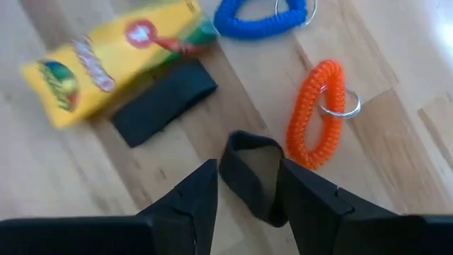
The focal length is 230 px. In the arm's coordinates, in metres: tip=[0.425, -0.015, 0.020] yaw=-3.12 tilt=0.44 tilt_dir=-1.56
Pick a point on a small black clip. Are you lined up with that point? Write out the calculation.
Small black clip: at (253, 176)
Going straight down, the gripper lands at: (251, 163)
Gap right in the image ≈ 0.001 m
Gap up in the image ≈ -0.007 m
Image right, in the arm's axes = (cos(yaw), sin(yaw)) = (cos(-3.12), sin(-3.12)) = (-1.000, -0.022)
Image up, in the arm's axes = (-sin(yaw), cos(yaw)) = (0.022, -1.000)
Move = gap right × image right + gap up × image up = 0.001 × (-1.000, -0.022) + (-0.007) × (0.022, -1.000) = (-0.001, 0.007) m
Target = tip + move = (0.425, -0.015) + (-0.001, 0.007) = (0.424, -0.008) m
Distance to move = √((-0.001)² + 0.007²) = 0.007 m
Lined up (within 0.02 m)? 0.007 < 0.02, so yes
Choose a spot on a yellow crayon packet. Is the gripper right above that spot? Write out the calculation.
Yellow crayon packet: at (113, 60)
Going straight down, the gripper lands at: (251, 163)
Gap right in the image ≈ -0.070 m
Gap up in the image ≈ 0.053 m
Image right, in the arm's axes = (cos(yaw), sin(yaw)) = (cos(-3.12), sin(-3.12)) = (-1.000, -0.022)
Image up, in the arm's axes = (-sin(yaw), cos(yaw)) = (0.022, -1.000)
Move = gap right × image right + gap up × image up = -0.070 × (-1.000, -0.022) + 0.053 × (0.022, -1.000) = (0.071, -0.051) m
Target = tip + move = (0.425, -0.015) + (0.071, -0.051) = (0.496, -0.066) m
Distance to move = √(0.071² + (-0.051)²) = 0.087 m
Lined up (within 0.02 m)? 0.087 ≥ 0.02, so no
